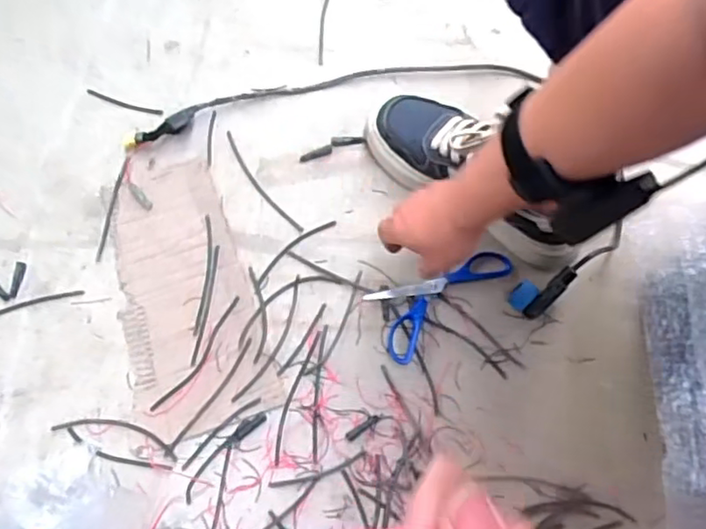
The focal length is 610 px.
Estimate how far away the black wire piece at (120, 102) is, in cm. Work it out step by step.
Edges: (86, 92), (162, 114)
True size ≈ 9.4 cm
Size in the image = √((162 − 86)² + (114 − 92)²) = 79 px
Distance from the camera = focal length × true size ÷ size in the image = 610 × 9.4 ÷ 79 = 72.6 cm
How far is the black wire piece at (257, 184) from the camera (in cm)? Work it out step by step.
Edges: (226, 133), (301, 232)
True size ≈ 14.3 cm
Size in the image = √((301 − 226)² + (232 − 133)²) = 124 px
Distance from the camera = focal length × true size ÷ size in the image = 610 × 14.3 ÷ 124 = 70.3 cm
